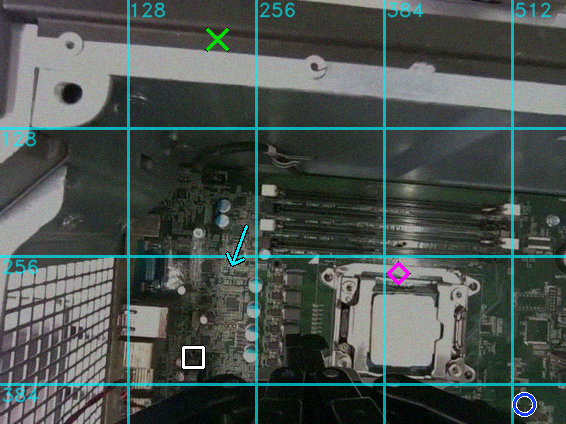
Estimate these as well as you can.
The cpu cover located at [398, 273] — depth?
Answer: 8.7 inches
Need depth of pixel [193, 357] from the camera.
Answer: 8.4 inches
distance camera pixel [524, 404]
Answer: 8.8 inches
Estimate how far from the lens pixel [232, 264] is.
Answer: 8.6 inches
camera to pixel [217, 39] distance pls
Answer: 2.8 inches
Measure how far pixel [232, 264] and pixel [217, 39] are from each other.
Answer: 6.4 inches
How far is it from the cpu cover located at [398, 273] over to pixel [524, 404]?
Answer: 4.6 inches
